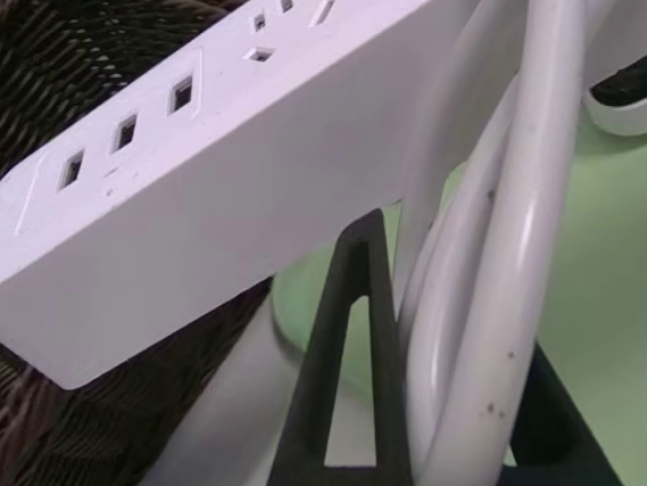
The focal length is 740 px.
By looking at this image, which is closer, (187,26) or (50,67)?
(187,26)

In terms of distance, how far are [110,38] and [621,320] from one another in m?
0.265

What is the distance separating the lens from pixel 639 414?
227mm

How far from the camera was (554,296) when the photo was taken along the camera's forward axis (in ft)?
0.855

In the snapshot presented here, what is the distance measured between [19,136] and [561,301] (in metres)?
0.275

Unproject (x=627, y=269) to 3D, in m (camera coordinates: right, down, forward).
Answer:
(0.106, 0.009, 0.252)

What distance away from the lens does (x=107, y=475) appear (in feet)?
0.960

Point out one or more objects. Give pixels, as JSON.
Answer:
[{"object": "white power strip", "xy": [210, 147]}]

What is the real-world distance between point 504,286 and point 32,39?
336 mm

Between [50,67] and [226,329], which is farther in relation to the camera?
[50,67]

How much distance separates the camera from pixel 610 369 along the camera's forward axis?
0.782 feet

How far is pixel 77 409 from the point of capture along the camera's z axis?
250 millimetres

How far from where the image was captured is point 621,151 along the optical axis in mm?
275

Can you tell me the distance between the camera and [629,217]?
0.261m

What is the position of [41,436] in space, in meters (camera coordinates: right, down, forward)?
(-0.090, 0.062, 0.235)

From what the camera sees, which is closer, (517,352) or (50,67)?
(517,352)

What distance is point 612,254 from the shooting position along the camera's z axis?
25.7cm

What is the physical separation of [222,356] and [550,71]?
0.814 feet
